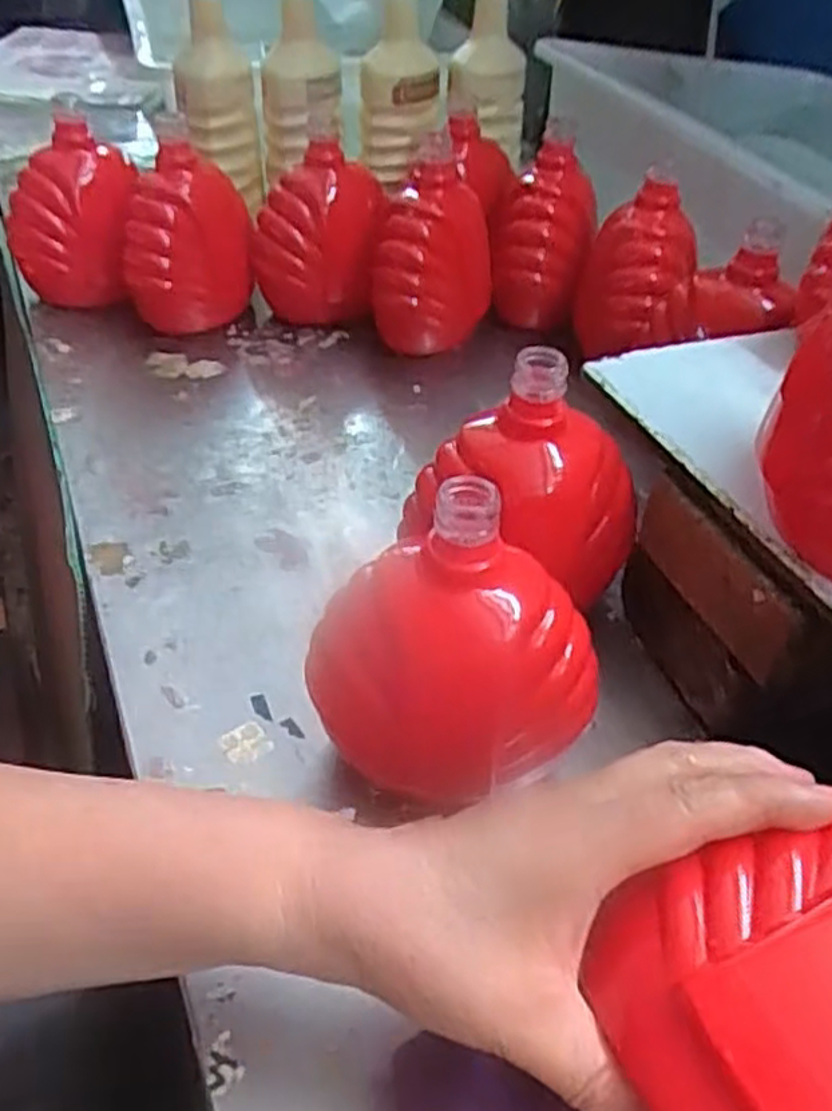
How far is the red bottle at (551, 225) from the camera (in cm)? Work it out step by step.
Edge pixels: (567, 126), (503, 322)
Real size ≈ 18.1 cm
Size in pixels = sqrt((567 - 503)^2 + (322 - 126)^2) = 206 px
Focal length ≈ 890 px
Distance from the camera = focal length * real size / size in pixels = 890 * 18.1 / 206 = 78.2 cm
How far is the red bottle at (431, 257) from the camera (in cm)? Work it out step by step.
Edge pixels: (434, 133), (434, 355)
Real size ≈ 19.0 cm
Size in pixels = 355 - 133 = 222 px
Distance from the camera = focal length * real size / size in pixels = 890 * 19.0 / 222 = 76.2 cm
